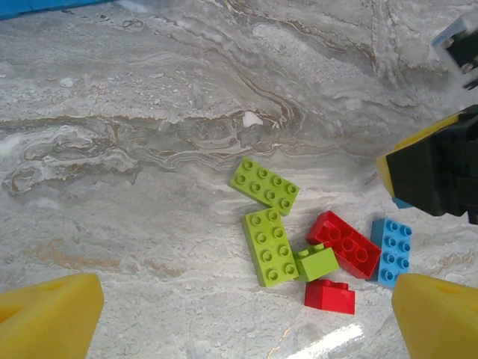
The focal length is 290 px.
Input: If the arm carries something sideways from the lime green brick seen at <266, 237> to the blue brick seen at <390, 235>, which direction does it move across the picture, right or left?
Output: Right.
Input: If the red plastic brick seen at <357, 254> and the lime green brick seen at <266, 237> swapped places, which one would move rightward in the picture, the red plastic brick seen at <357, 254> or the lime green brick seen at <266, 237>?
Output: The lime green brick.
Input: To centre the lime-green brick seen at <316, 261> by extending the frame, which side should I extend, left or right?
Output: Right.
